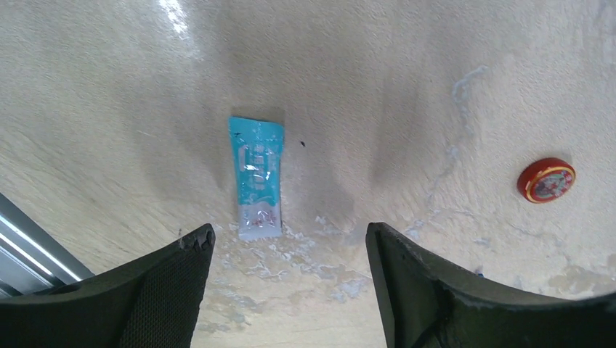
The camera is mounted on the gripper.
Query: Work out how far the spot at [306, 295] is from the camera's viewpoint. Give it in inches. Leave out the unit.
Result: 8.5
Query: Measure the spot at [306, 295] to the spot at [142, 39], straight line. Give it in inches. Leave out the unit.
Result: 7.0
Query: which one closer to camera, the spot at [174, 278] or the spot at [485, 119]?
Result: spot at [174, 278]
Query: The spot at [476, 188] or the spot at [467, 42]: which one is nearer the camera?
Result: spot at [467, 42]
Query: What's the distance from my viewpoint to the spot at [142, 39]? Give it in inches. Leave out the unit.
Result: 4.6
